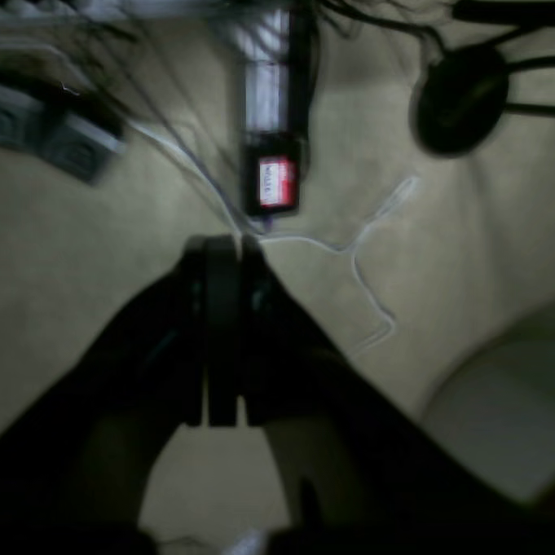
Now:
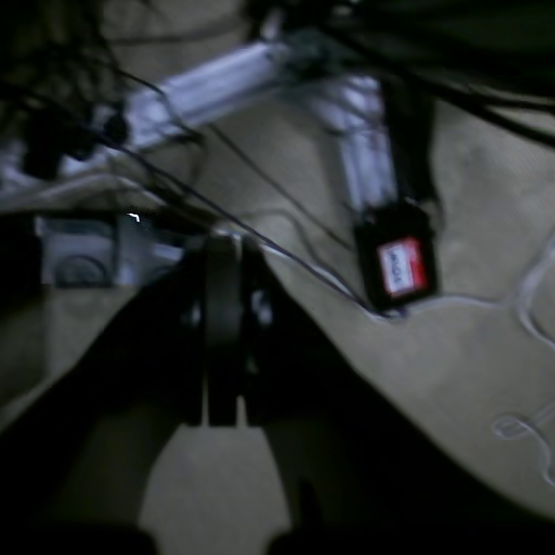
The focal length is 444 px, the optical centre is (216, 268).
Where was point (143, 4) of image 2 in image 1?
out of view
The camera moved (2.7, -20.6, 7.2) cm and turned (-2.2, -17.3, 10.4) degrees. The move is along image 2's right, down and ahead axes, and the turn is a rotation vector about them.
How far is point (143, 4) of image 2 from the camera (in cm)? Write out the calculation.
Match in image 1: out of view, so can't triangulate
Estimated depth ≈ 58.4 cm
